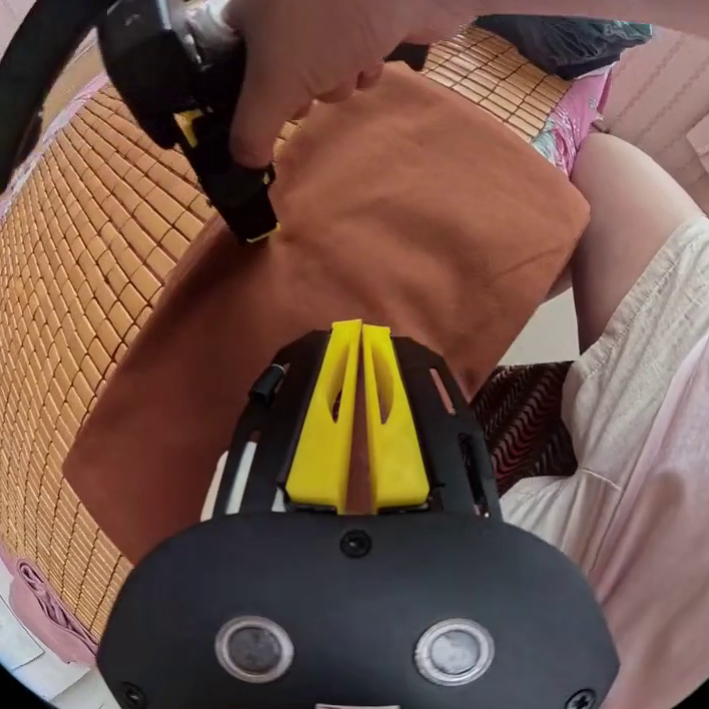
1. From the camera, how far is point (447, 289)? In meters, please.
approximately 0.240 meters
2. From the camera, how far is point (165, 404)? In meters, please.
approximately 0.237 meters
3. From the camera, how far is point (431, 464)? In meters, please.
approximately 0.070 meters
